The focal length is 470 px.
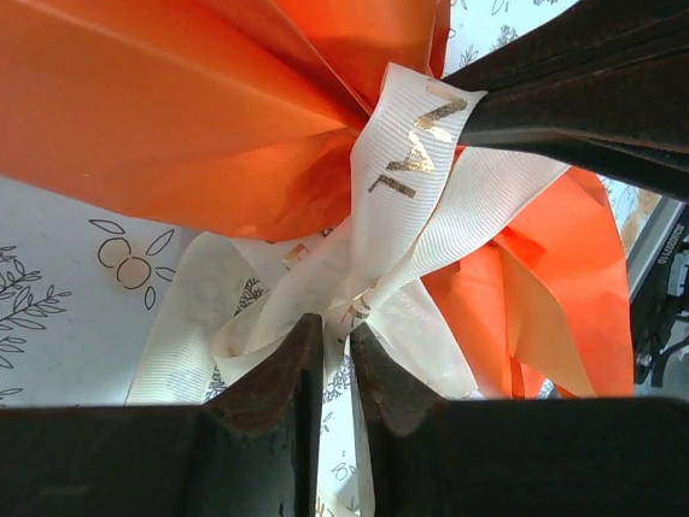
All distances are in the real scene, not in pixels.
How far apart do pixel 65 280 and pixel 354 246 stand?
0.08 m

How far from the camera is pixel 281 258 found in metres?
0.14

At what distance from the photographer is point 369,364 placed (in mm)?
101

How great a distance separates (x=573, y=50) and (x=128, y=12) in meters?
0.07

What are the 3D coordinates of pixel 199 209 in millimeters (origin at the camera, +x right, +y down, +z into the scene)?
(-34, -12, 112)

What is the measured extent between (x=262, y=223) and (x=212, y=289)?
3.7 cm

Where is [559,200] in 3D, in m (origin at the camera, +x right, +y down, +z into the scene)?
(0.074, -0.020, 0.165)

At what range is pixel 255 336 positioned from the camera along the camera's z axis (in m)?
0.15

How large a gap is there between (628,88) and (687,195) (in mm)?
48

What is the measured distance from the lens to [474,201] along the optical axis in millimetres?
109

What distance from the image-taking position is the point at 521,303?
16.2cm

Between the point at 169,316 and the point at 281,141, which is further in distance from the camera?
the point at 169,316

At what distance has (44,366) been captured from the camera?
0.404 feet

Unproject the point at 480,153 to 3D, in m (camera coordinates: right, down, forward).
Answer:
(0.030, -0.023, 0.105)

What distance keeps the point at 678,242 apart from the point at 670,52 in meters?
0.40

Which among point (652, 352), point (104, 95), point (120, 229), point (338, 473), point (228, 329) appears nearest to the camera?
point (104, 95)

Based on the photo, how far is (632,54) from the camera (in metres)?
0.07

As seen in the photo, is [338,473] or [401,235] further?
[338,473]

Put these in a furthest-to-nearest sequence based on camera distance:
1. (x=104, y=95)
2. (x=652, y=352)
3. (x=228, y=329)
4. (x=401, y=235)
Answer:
(x=652, y=352)
(x=228, y=329)
(x=401, y=235)
(x=104, y=95)

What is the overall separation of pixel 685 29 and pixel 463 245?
0.06m

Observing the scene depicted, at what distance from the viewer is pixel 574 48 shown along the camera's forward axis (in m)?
0.08

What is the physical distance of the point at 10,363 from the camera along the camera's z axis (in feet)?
0.39

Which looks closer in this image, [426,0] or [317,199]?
[426,0]
